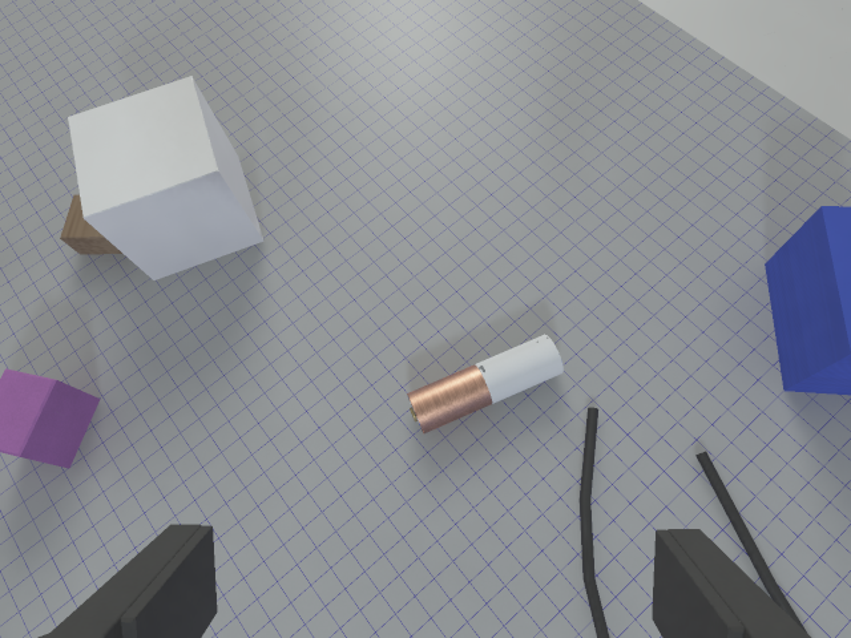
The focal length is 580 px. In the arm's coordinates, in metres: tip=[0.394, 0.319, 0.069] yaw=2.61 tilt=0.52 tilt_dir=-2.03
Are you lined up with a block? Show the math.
Block: at (814, 303)
Going straight down, the gripper lands at: (451, 566)
Error right in the image ≈ 0.143 m
Error up in the image ≈ 0.096 m
Image right, in the arm's axes = (cos(yaw), sin(yaw)) = (cos(2.61), sin(2.61)) = (-0.862, 0.507)
Image up, in the arm's axes = (-sin(yaw), cos(yaw)) = (-0.507, -0.862)
Move = error right × image right + error up × image up = 0.143 × (-0.862, 0.507) + 0.096 × (-0.507, -0.862) = (-0.172, -0.010) m
Goal = tip + move = (0.394, 0.319) + (-0.172, -0.010) = (0.222, 0.309) m
Length of the move = √((-0.172)² + (-0.010)²) = 0.172 m
Lined up (within 0.02 m)? 0.172 ≥ 0.02, so no
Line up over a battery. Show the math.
Battery: at (486, 383)
Going straight down, the gripper lands at: (451, 566)
Error right in the image ≈ 0.015 m
Error up in the image ≈ 0.069 m
Image right, in the arm's axes = (cos(yaw), sin(yaw)) = (cos(2.61), sin(2.61)) = (-0.862, 0.507)
Image up, in the arm's axes = (-sin(yaw), cos(yaw)) = (-0.507, -0.862)
Move = error right × image right + error up × image up = 0.015 × (-0.862, 0.507) + 0.069 × (-0.507, -0.862) = (-0.048, -0.052) m
Goal = tip + move = (0.394, 0.319) + (-0.048, -0.052) = (0.346, 0.267) m
Length of the move = √((-0.048)² + (-0.052)²) = 0.071 m
Already lined up (within 0.02 m)? 0.071 ≥ 0.02, so no
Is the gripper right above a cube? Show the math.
Cube: at (162, 180)
Going straight down, the gripper lands at: (451, 566)
Error right in the image ≈ -0.118 m
Error up in the image ≈ 0.147 m
Image right, in the arm's axes = (cos(yaw), sin(yaw)) = (cos(2.61), sin(2.61)) = (-0.862, 0.507)
Image up, in the arm's axes = (-sin(yaw), cos(yaw)) = (-0.507, -0.862)
Move = error right × image right + error up × image up = -0.118 × (-0.862, 0.507) + 0.147 × (-0.507, -0.862) = (0.027, -0.187) m
Goal = tip + move = (0.394, 0.319) + (0.027, -0.187) = (0.421, 0.132) m
Length of the move = √(0.027² + (-0.187)²) = 0.189 m
Lined up (within 0.02 m)? 0.189 ≥ 0.02, so no
